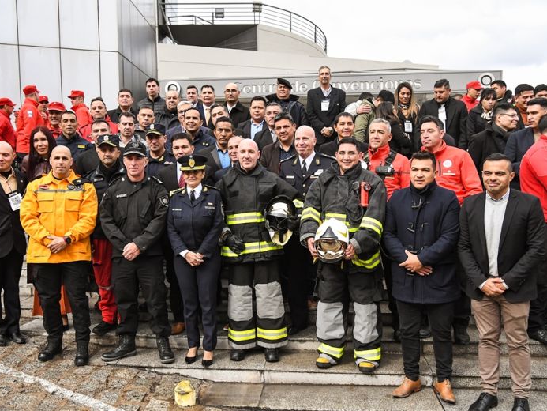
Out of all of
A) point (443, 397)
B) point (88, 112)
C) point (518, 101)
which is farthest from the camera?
point (88, 112)

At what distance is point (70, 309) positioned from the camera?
5.91 meters

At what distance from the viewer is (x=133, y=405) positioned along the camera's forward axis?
435 cm

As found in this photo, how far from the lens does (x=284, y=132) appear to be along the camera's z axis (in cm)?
576

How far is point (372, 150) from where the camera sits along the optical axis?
17.8ft

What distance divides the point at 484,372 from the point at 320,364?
59.6 inches

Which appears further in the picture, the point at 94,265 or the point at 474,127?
the point at 474,127

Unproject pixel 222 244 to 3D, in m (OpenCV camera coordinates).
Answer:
(-0.54, 0.41, 5.11)

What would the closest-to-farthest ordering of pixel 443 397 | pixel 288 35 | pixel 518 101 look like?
pixel 443 397
pixel 518 101
pixel 288 35

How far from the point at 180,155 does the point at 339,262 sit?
2175 millimetres

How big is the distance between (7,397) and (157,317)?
1520 millimetres

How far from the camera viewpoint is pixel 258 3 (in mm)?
23309

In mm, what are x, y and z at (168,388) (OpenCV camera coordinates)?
(-1017, 1770, 4686)

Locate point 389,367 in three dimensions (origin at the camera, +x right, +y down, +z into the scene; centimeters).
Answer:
(117, 163, 489)

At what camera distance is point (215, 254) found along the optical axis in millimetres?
5090

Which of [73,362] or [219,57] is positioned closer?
[73,362]

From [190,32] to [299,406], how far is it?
22078 mm

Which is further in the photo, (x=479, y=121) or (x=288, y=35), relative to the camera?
(x=288, y=35)

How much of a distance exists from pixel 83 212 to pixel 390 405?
3659 mm

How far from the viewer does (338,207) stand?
4851 millimetres

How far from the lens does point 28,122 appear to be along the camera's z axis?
325 inches

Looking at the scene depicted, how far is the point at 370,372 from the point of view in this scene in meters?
4.78

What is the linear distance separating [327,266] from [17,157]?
5.93 meters
